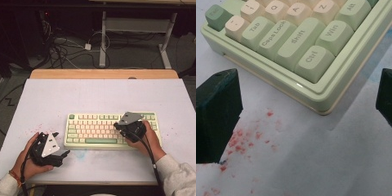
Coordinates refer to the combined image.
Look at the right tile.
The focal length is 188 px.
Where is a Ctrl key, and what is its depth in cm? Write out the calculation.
Position in the image: (312, 64)
Edge pixels: (303, 77), (325, 48)
Size in the image = √((325 − 303)² + (77 − 48)²) = 36 px
Physical size ≈ 2.2 cm
Distance from the camera = focal length × physical size / size in the image = 188 × 2.2 / 36 = 11.5 cm
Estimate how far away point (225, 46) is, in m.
0.155
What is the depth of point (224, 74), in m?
0.096
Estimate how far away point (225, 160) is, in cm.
13.5
